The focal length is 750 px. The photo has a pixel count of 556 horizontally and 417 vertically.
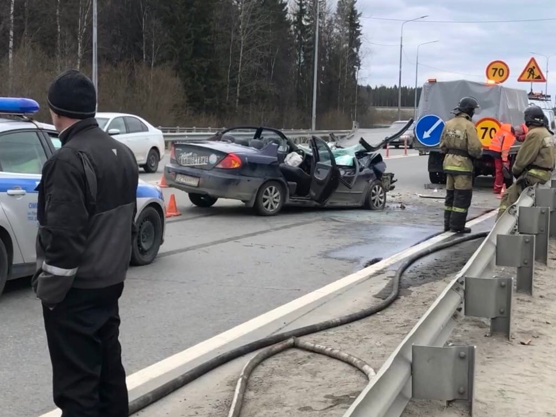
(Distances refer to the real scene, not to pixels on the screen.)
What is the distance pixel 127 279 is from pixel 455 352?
4634 mm

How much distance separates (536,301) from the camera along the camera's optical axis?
6777mm

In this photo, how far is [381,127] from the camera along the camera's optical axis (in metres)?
78.4

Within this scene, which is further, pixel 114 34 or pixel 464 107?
pixel 114 34

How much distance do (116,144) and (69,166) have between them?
0.37 meters

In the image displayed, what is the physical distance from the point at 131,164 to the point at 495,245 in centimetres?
394

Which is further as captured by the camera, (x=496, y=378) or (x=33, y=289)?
(x=496, y=378)

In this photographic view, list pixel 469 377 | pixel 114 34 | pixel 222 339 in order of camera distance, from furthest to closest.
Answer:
pixel 114 34
pixel 222 339
pixel 469 377

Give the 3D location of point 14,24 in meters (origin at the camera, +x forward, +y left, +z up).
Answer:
(44.63, 15.64, 10.91)

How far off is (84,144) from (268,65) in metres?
72.1

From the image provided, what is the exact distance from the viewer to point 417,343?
3963 mm

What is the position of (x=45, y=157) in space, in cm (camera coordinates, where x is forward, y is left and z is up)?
(712, 220, 48)

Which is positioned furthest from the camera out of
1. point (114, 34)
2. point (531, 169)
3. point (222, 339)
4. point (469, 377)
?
point (114, 34)

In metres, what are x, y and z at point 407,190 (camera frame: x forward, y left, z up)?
(18.41, -3.20, 0.45)

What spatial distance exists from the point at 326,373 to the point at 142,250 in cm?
392

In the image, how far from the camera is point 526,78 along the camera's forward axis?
18301 mm

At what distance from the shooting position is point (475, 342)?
5.45 m

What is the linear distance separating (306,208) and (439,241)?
12.6 feet

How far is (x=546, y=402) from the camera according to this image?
431 centimetres

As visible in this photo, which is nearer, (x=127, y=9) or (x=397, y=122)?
(x=397, y=122)

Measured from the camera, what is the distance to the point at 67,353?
130 inches

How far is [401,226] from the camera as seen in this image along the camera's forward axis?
1238 cm

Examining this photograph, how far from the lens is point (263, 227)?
11.6 metres
